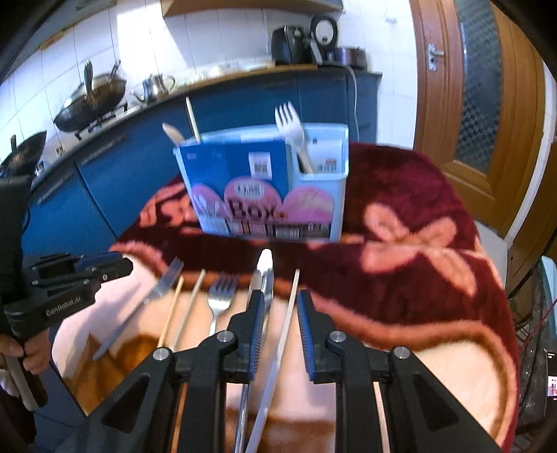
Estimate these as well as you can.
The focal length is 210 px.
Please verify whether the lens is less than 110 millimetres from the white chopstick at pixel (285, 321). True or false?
False
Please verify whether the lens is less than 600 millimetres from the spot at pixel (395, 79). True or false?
False
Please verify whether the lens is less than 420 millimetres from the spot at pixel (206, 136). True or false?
True
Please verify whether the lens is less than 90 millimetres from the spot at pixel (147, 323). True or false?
False
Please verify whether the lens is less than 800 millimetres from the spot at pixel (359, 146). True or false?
True
